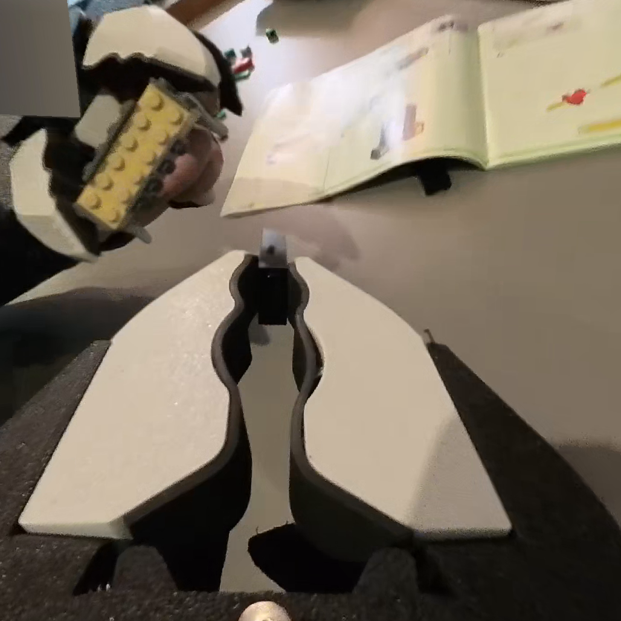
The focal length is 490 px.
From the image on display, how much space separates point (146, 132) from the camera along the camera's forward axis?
158 mm

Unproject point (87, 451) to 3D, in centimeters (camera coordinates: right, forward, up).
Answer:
(-3.4, 7.1, -2.1)

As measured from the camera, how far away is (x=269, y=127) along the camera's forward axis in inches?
16.80

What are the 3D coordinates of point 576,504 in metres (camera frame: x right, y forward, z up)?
(0.036, 0.070, -0.026)

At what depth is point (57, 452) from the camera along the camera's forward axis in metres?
0.07

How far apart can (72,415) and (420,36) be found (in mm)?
417

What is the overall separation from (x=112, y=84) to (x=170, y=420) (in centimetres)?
17.6

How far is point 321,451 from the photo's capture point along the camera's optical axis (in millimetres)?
74

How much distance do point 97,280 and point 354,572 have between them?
0.29 metres

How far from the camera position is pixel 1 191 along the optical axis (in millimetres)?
201

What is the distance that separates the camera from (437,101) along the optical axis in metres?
0.33

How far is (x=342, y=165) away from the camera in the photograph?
347mm

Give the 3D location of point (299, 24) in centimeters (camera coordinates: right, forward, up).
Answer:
(-1.5, 54.1, 32.4)

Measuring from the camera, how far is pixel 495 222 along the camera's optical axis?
0.28m

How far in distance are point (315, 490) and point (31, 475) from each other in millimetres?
40

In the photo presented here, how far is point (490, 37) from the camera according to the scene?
1.253 ft

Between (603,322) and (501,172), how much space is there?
0.12m
